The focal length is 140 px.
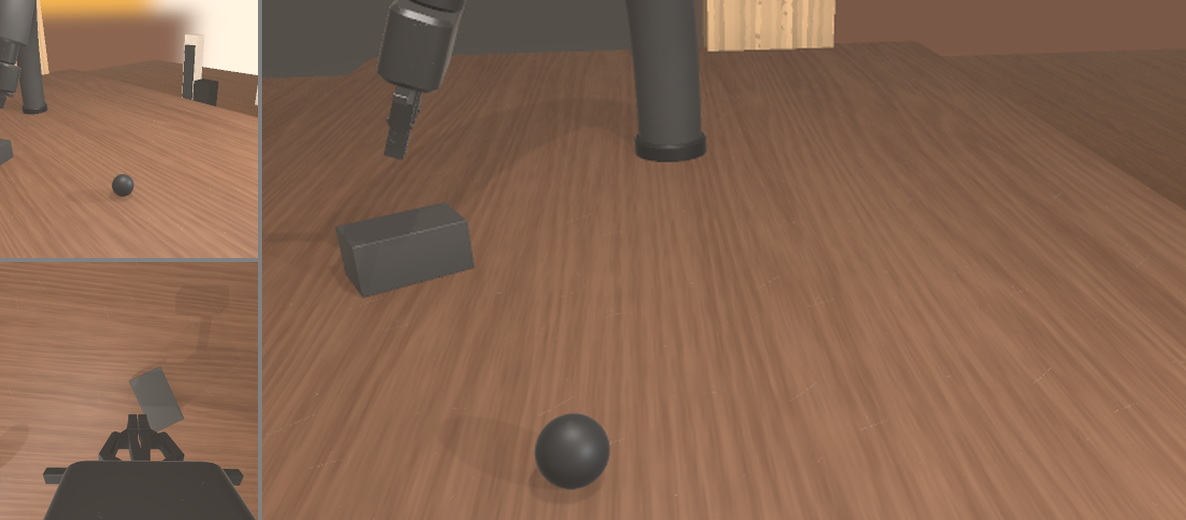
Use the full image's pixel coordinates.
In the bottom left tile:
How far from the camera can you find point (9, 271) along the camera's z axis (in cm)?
25.9

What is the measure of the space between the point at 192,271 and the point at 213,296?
0.207ft

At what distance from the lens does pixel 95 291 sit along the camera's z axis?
0.878 feet

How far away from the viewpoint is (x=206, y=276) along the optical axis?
275mm

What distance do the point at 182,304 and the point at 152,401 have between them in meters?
0.203

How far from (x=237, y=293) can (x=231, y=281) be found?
26 mm

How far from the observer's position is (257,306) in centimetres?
28.3

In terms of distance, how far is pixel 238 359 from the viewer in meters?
0.288

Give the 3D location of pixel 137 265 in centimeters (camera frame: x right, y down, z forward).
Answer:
(1.5, -24.5, 26.8)

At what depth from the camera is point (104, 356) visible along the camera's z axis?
276 millimetres

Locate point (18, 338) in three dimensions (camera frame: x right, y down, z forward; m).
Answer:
(-0.210, -0.101, 0.267)

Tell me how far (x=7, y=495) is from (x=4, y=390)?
20.1cm

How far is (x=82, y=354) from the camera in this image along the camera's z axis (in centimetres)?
27.4

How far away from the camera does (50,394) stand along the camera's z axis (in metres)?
0.276

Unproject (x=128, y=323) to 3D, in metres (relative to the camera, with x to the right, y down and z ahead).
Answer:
(-0.002, -0.133, 0.274)

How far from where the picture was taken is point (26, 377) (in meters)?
0.272
